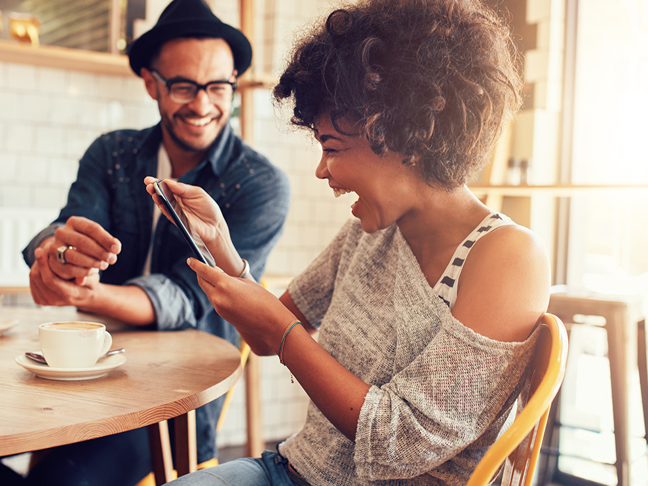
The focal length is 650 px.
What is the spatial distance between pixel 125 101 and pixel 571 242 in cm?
219

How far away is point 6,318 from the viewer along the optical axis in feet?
4.87

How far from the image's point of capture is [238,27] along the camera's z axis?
3.33 meters

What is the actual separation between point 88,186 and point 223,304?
102 centimetres

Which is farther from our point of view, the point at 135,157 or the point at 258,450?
the point at 258,450

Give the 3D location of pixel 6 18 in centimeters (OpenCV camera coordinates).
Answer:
(-141, -99, 287)

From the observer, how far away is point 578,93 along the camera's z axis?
296 cm

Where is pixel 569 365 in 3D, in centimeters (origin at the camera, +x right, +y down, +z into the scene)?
(111, 55, 297)

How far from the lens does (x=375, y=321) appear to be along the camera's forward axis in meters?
1.09

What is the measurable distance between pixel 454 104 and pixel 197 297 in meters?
0.89

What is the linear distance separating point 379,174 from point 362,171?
0.03m

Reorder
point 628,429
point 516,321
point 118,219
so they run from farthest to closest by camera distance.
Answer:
1. point 628,429
2. point 118,219
3. point 516,321

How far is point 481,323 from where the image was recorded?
2.96ft

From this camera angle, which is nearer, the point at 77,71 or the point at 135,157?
the point at 135,157

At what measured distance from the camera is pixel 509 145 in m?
2.90

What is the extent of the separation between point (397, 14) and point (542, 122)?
203 centimetres

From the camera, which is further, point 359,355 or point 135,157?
point 135,157

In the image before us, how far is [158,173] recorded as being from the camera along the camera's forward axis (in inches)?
77.4

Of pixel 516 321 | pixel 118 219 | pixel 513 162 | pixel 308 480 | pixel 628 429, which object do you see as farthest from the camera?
pixel 513 162

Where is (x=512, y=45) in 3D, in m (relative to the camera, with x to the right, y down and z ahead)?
(0.32, -0.34, 1.14)

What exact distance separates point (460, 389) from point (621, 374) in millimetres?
1576

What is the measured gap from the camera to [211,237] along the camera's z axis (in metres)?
1.26

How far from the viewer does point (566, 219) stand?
2.97 metres
